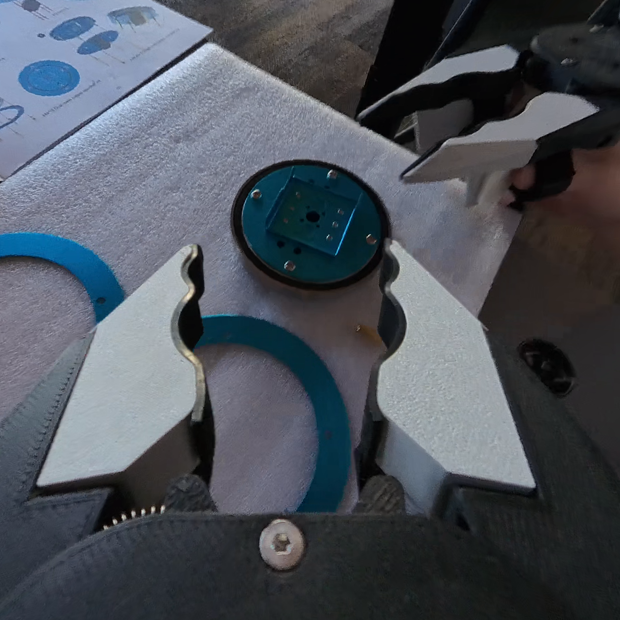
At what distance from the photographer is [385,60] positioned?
1.982ft

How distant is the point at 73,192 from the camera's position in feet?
0.722

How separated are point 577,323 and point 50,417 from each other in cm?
27.6

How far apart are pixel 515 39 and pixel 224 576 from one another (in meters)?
0.297

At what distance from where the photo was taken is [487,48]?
0.222 meters

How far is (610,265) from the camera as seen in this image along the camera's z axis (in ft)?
3.981

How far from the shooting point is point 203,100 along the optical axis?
0.266 meters

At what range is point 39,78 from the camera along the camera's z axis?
0.252m

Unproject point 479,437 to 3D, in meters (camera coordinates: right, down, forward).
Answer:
(0.029, 0.022, 0.071)

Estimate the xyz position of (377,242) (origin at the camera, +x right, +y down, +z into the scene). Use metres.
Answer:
(0.038, -0.041, 0.219)

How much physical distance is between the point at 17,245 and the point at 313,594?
23.2 cm

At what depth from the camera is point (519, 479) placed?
2.57 inches

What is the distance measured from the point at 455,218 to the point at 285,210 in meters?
0.120

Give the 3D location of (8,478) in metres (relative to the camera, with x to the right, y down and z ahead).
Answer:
(-0.049, 0.027, 0.063)

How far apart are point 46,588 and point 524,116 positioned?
0.241m

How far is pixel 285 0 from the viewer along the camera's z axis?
149.9 cm

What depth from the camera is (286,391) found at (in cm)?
19.7
